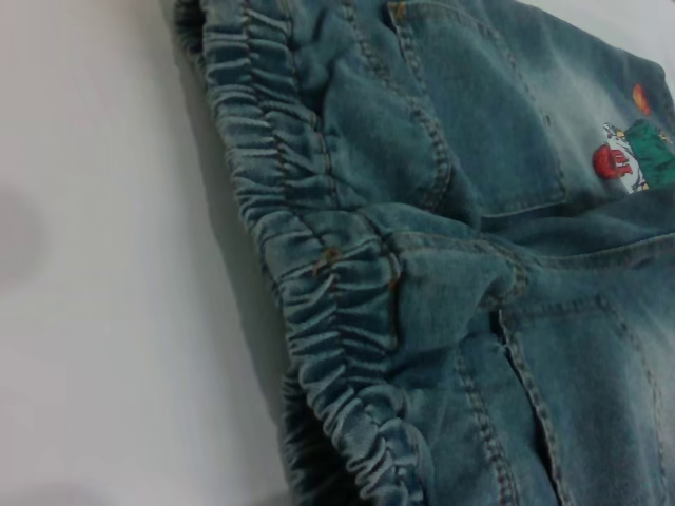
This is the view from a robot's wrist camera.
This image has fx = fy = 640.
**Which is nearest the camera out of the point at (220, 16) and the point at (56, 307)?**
the point at (56, 307)

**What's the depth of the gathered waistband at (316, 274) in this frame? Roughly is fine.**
about 0.22 m

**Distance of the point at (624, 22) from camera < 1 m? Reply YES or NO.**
YES

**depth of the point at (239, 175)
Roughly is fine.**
about 0.24 m

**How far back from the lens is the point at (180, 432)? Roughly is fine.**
about 0.20 m

